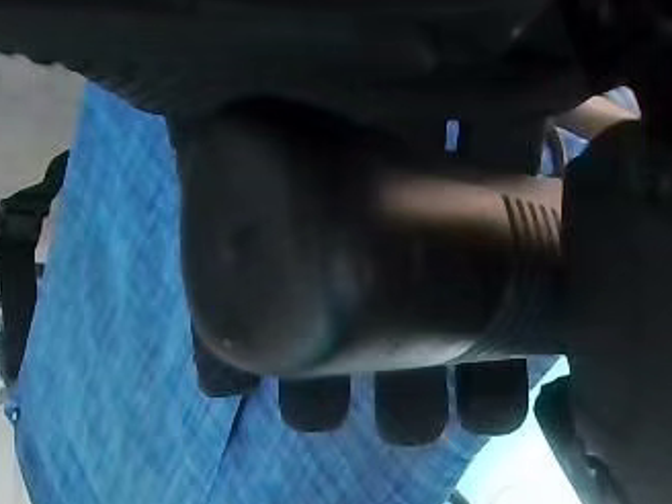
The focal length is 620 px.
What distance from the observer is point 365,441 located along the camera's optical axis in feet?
0.54

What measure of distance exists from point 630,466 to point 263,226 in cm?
5.1

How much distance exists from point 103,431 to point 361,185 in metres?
0.26

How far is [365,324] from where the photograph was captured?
2.80 inches

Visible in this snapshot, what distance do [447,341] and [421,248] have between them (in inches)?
0.47

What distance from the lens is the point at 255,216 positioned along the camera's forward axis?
74 millimetres

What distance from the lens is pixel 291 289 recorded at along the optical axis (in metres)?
0.07

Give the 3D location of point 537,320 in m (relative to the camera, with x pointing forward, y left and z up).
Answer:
(0.076, -0.026, -0.009)

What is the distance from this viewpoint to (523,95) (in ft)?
0.25

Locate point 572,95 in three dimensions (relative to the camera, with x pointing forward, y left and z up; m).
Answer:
(0.076, -0.029, 0.019)

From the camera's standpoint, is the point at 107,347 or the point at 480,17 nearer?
the point at 480,17

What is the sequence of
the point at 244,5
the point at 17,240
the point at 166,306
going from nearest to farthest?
the point at 244,5 → the point at 166,306 → the point at 17,240

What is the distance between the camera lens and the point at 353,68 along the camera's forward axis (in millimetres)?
67

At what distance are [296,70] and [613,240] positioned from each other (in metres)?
0.04

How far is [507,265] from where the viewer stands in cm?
7.2

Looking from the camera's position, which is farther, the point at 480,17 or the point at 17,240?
the point at 17,240

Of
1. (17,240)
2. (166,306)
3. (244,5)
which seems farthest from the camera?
(17,240)

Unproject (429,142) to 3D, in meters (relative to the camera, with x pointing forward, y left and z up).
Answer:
(0.075, -0.011, 0.013)

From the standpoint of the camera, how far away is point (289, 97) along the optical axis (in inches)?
2.81

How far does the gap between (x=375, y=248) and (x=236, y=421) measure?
0.513 feet

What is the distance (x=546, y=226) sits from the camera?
0.07m

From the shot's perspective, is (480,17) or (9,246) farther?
(9,246)
